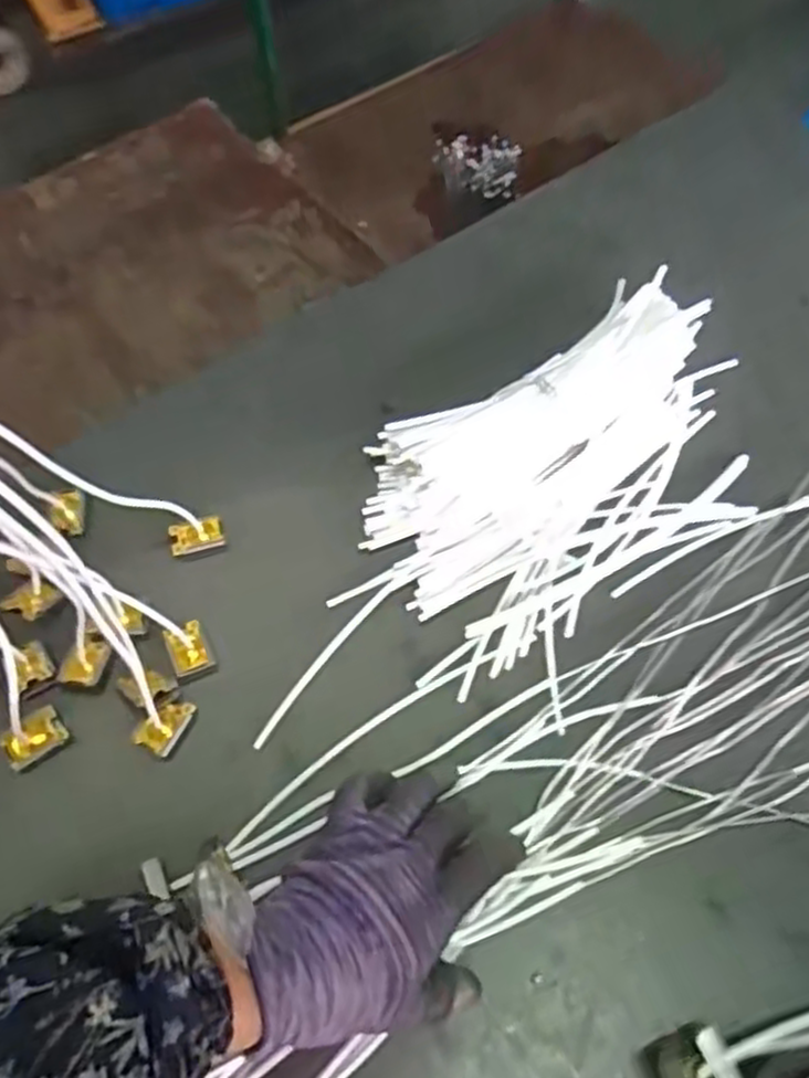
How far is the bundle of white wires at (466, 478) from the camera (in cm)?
57.9
